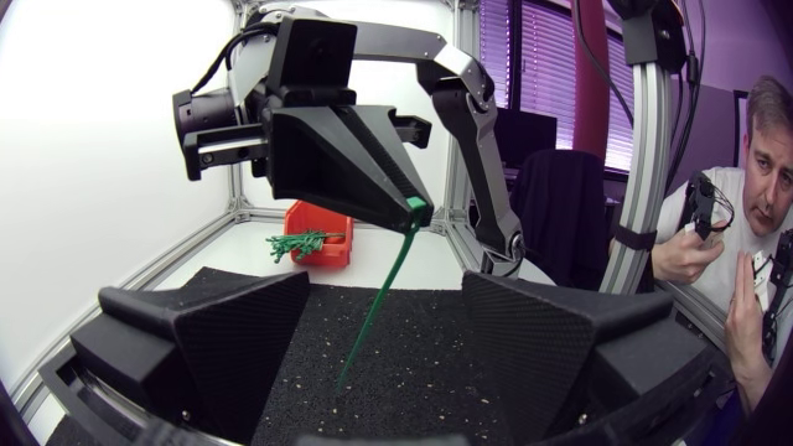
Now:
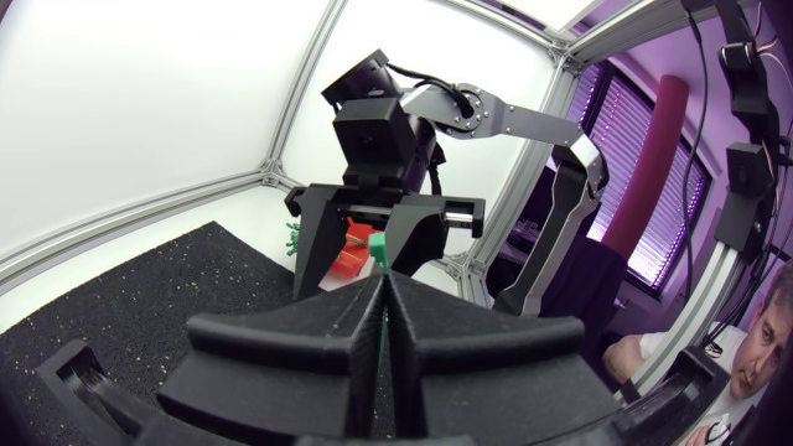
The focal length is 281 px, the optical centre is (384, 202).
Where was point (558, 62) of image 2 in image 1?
[453, 5]
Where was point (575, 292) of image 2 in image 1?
[562, 204]
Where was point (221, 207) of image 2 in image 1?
[207, 254]
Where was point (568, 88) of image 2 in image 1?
[471, 24]
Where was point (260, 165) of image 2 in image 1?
[228, 206]
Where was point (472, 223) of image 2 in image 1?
moved
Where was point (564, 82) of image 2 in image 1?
[466, 20]
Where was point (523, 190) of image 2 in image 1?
hidden
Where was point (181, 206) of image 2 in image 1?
[172, 265]
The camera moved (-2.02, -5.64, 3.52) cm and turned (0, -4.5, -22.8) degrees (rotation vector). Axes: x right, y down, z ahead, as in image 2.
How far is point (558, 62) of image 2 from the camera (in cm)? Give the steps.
Same point in image 1: (453, 5)
Lens distortion: too large to triangulate
Depth by eye ≈ 63.2 cm
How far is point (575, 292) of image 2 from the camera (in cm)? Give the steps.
Same point in image 1: (562, 204)
Lens distortion: too large to triangulate
Depth by eye ≈ 89.1 cm
